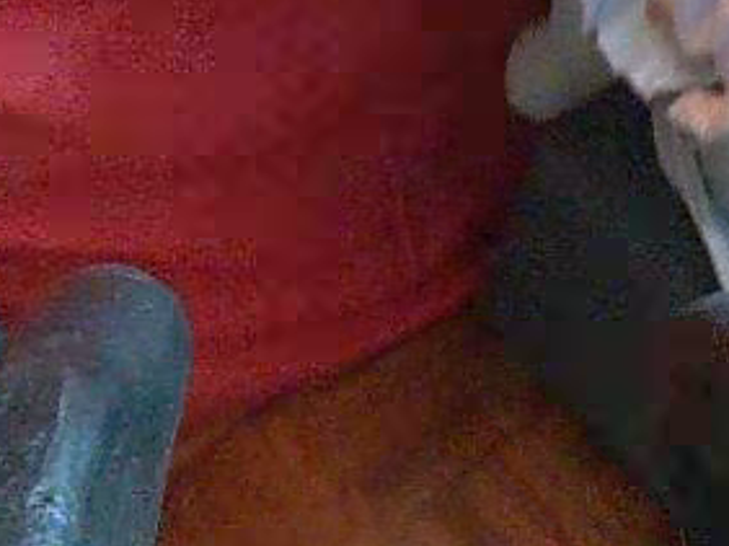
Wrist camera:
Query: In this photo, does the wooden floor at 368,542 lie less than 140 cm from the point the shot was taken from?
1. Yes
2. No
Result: 1
